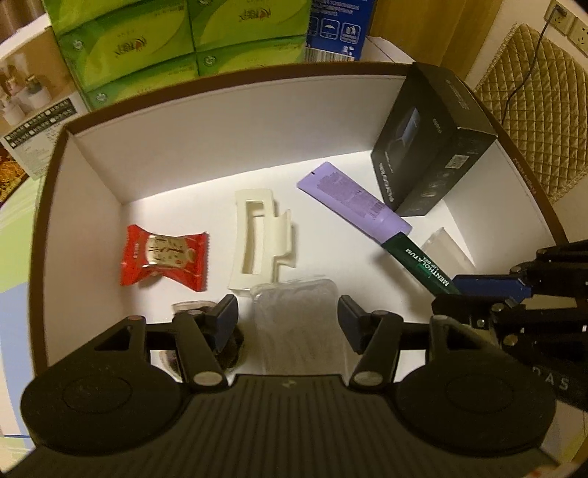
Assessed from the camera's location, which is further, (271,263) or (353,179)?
(353,179)

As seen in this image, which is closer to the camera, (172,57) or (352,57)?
(172,57)

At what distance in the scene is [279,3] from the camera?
0.683ft

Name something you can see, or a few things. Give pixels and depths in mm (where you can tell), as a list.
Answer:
- purple tube [353, 199]: 236 mm
- clear plastic container [301, 313]
- red candy packet [164, 257]: 194 mm

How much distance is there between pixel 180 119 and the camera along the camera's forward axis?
0.586 feet

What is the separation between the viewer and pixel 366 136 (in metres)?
0.261

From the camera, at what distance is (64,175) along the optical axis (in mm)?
138

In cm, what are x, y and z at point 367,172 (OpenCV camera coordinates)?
(8.0, -6.8, 27.5)

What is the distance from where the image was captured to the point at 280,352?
16.7 cm

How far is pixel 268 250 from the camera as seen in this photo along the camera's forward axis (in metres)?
0.208

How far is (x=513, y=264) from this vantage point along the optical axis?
0.610ft

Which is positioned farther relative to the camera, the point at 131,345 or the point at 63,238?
the point at 63,238

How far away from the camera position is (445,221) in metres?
0.257

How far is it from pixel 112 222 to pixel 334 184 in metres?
0.207

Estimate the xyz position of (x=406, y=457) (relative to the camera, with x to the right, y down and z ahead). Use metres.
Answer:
(0.022, 0.041, 0.036)

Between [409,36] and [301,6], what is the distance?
0.412 metres

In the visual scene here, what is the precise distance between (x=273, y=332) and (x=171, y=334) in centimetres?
9.5

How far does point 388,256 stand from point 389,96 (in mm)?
145
